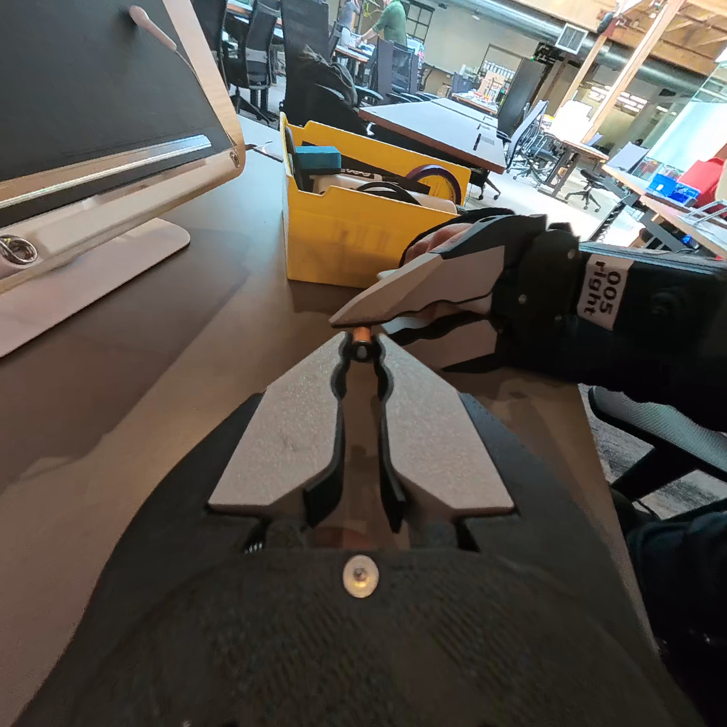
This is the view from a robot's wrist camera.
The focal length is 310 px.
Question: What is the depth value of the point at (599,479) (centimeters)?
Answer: 25.1 centimeters

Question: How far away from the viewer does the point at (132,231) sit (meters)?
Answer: 0.297 meters

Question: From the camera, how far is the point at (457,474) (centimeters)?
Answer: 7.1 centimeters

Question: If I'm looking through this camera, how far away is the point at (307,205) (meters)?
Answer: 0.257 meters

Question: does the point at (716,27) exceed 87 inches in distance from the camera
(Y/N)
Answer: Y

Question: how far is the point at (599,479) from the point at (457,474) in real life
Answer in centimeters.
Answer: 26.0 centimeters

